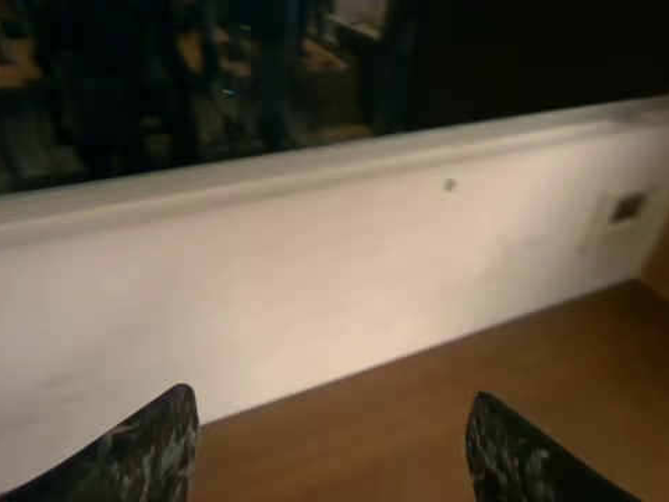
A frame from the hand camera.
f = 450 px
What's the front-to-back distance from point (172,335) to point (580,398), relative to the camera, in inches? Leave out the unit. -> 6.5
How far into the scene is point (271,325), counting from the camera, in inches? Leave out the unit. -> 24.7
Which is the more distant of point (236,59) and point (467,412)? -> point (467,412)
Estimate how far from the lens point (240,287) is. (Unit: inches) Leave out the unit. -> 22.5
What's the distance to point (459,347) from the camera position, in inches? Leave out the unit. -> 32.3
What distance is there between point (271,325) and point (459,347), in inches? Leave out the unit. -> 14.8
